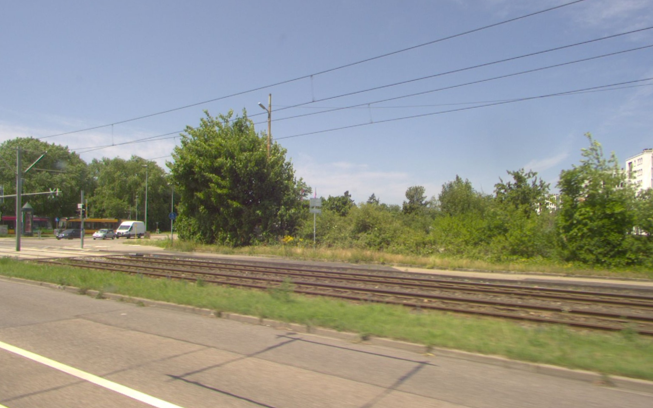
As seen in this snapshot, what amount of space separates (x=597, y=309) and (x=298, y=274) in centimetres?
959

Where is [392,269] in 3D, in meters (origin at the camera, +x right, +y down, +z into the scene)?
(2.95, 2.86, 18.77)

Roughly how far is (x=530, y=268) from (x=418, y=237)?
650 cm

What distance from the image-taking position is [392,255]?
75.6 ft

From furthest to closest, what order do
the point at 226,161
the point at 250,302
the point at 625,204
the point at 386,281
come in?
the point at 226,161, the point at 625,204, the point at 386,281, the point at 250,302

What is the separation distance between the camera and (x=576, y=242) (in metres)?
18.8

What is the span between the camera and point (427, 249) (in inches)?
900

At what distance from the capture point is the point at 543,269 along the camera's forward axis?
18612 mm

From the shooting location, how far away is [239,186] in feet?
98.9

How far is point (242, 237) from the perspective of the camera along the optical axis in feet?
104

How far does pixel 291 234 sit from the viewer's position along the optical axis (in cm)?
3363

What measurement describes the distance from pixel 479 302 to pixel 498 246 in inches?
465

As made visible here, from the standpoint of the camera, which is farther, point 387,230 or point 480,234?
point 387,230

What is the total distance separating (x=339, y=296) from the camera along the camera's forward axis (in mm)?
10577

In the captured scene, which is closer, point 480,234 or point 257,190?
point 480,234

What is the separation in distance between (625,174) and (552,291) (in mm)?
9137

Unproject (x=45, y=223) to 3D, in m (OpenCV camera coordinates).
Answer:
(-50.57, 3.37, 74.08)

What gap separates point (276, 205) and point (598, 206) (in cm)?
1927

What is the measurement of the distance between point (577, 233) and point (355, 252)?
433 inches

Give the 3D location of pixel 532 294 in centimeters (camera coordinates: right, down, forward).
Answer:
(552, 233, 1118)

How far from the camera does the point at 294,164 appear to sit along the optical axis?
108ft

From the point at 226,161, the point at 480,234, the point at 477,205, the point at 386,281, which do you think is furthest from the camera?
the point at 226,161

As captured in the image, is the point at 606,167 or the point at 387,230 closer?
the point at 606,167
